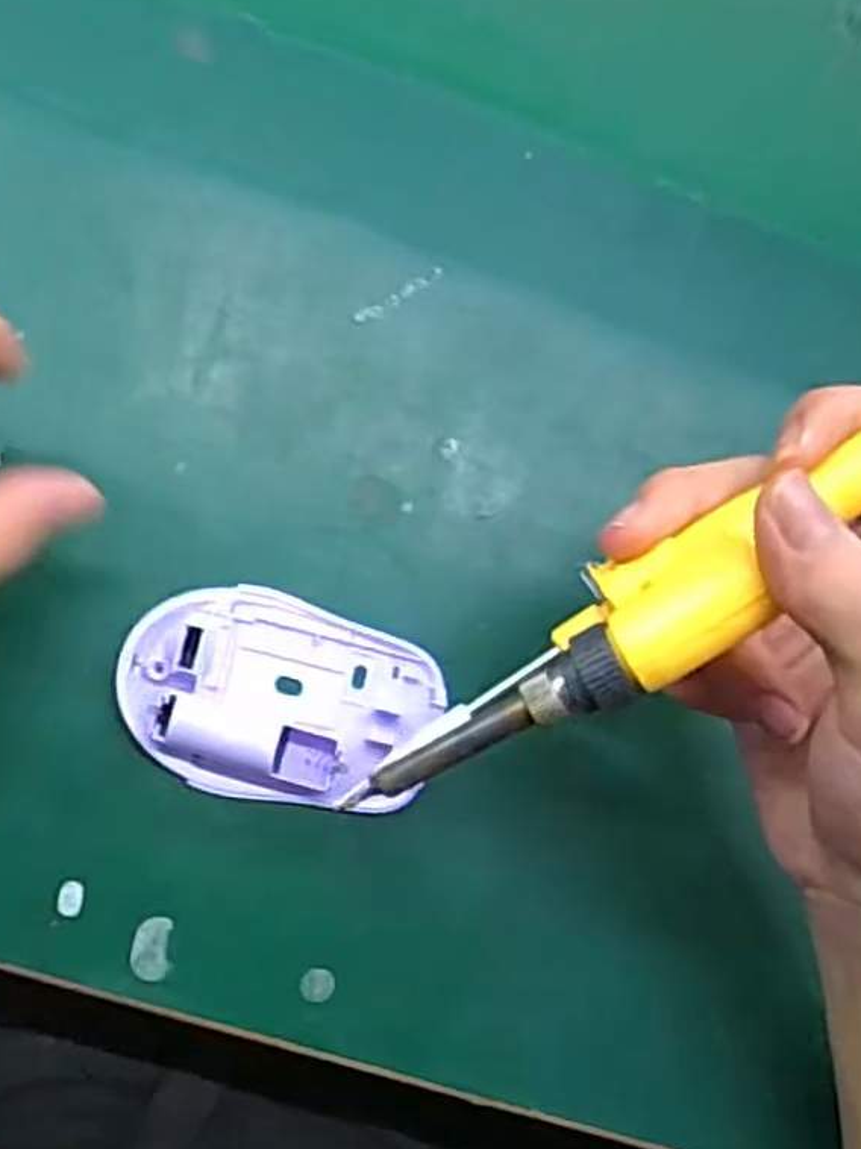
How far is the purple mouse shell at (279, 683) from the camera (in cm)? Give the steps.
Opposite edges: (129, 629), (411, 741)
Physical span ~ 9.2 cm
Span in the image = sqrt((411 - 129)**2 + (741 - 629)**2) = 303 px
Focal length ~ 1030 px
Depth = focal length * physical span / span in the image = 1030 * 9.2 / 303 = 31.3 cm
